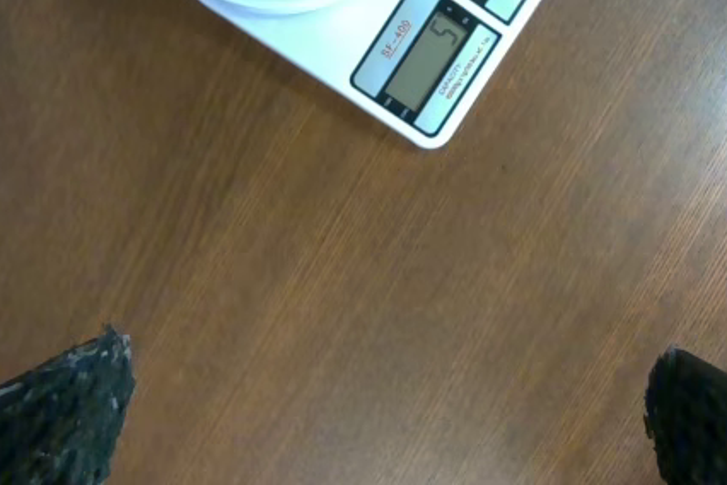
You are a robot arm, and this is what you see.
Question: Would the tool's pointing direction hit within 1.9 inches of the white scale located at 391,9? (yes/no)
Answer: yes

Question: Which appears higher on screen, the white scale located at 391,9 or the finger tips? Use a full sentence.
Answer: In the photo, the white scale located at 391,9 appears higher than the finger tips.

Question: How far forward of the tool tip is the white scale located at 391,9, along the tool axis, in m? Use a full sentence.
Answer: To be level with the white scale located at 391,9, the gripper must still advance 0.23 meters.

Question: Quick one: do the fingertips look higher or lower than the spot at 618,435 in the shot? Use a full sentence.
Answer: In the shot, the fingertips appear higher than the spot at 618,435.

